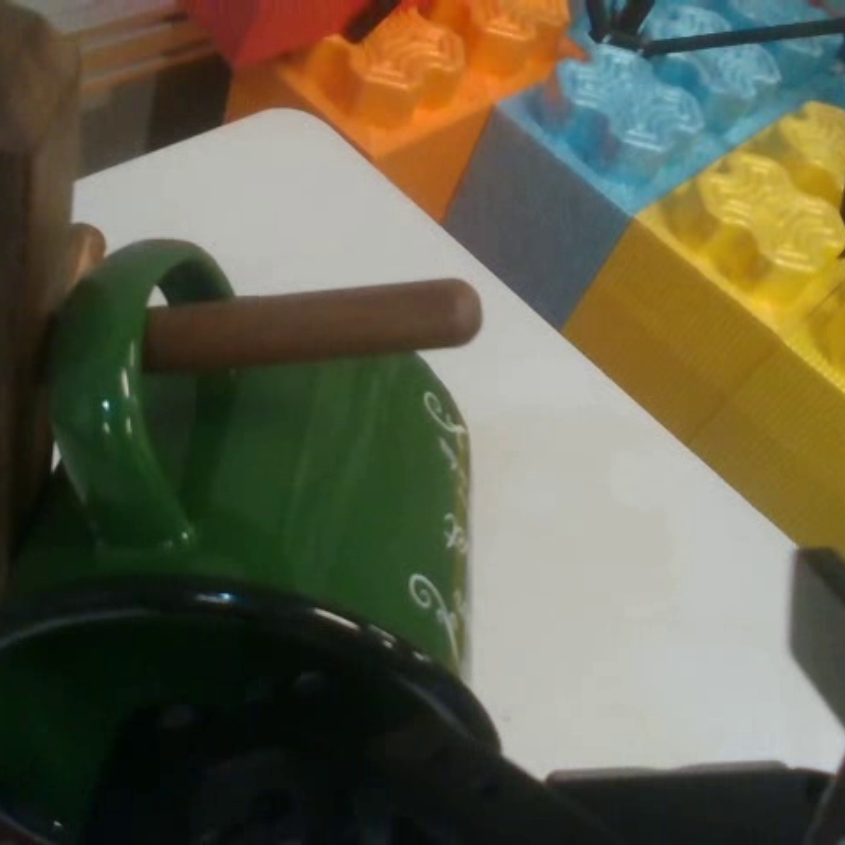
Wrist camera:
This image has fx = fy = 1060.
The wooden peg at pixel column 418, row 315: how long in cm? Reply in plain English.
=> At full length, the wooden peg at pixel column 418, row 315 measures close to 4.7 centimeters.
